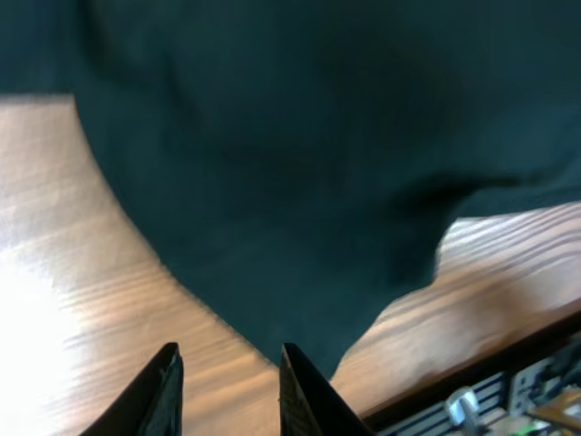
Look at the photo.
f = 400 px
<question>Which ways, and how much each, should the gripper shift so its fingertips land on the fabric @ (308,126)? Answer in cm. Answer in JSON. Use signs: + is right and up and forward.</question>
<answer>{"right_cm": 4.5, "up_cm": 1.9, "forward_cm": 16.8}</answer>
